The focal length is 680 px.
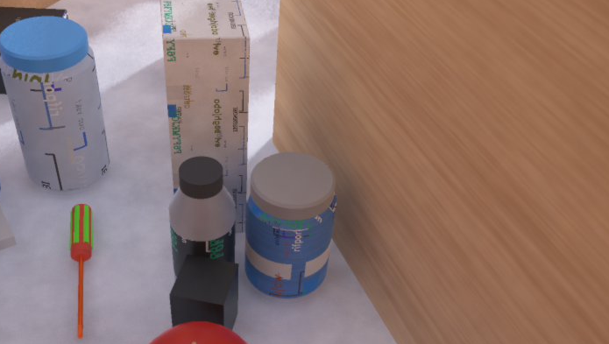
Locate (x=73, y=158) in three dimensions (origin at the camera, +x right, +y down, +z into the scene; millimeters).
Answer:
(-194, -11, 576)

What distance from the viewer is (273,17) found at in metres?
0.868

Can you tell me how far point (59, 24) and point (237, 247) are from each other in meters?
0.230

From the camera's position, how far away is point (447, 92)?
372 millimetres

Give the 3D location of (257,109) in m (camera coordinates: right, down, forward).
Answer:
(-0.050, -0.065, 0.715)

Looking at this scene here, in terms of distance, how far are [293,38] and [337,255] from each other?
185mm

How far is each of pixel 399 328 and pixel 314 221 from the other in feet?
0.341

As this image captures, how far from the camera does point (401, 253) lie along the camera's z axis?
18.31 inches

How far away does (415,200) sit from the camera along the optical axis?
43.1cm

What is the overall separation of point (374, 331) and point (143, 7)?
543 mm

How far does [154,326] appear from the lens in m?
0.502

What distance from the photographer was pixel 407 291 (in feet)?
1.542

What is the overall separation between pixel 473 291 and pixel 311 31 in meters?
0.244

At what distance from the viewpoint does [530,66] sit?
0.306 metres

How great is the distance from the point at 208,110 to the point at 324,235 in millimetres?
123

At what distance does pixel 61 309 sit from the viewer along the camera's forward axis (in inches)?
19.98

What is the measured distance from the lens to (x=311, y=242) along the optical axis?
486mm

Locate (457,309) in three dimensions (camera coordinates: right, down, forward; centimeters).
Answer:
(9.4, 8.4, 41.1)
